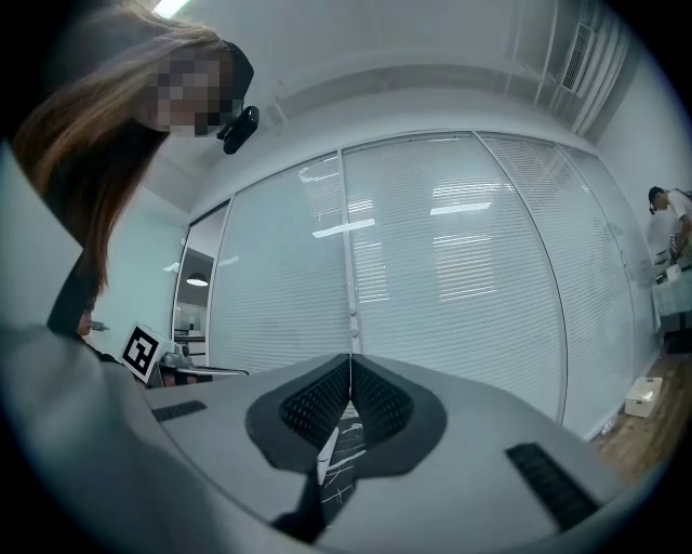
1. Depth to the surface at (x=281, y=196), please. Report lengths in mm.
1088
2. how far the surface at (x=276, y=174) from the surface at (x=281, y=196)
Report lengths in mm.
310
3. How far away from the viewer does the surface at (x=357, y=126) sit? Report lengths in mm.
1124
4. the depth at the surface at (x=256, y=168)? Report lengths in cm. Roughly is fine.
133
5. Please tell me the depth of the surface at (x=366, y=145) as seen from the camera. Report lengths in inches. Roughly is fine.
40
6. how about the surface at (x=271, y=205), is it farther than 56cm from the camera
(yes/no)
yes
